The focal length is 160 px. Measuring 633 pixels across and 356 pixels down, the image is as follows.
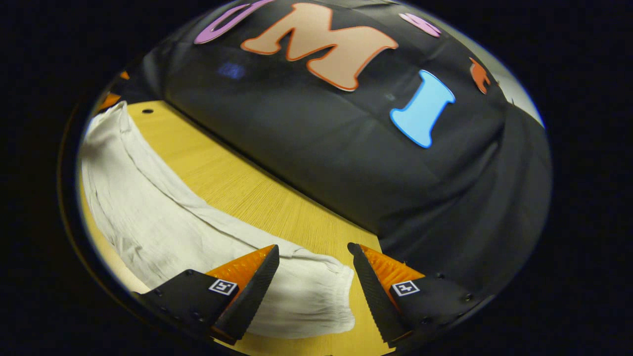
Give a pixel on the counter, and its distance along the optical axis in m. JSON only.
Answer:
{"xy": [237, 183], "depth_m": 0.370}

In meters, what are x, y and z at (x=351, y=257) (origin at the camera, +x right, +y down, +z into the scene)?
(0.096, 0.240, 0.392)

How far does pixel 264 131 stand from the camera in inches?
16.89

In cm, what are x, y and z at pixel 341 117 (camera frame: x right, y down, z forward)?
(6.4, -19.6, 39.3)

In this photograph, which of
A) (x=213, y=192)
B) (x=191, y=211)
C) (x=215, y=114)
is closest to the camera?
(x=191, y=211)

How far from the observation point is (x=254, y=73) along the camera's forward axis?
34.4cm

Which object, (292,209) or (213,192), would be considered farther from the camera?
(292,209)

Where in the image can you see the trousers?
(163,217)

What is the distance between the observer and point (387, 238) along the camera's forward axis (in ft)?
1.95

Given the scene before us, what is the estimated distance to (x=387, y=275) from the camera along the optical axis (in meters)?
0.08

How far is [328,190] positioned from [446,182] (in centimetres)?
48.5

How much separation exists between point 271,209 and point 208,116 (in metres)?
0.44

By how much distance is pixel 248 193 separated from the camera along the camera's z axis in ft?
1.21

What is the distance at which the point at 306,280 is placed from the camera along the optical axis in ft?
0.77

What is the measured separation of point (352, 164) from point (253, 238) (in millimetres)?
347

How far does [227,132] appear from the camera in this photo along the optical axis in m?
0.45

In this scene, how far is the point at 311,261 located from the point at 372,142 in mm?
379

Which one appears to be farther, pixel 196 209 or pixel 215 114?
pixel 215 114

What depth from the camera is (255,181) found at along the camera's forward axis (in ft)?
1.42
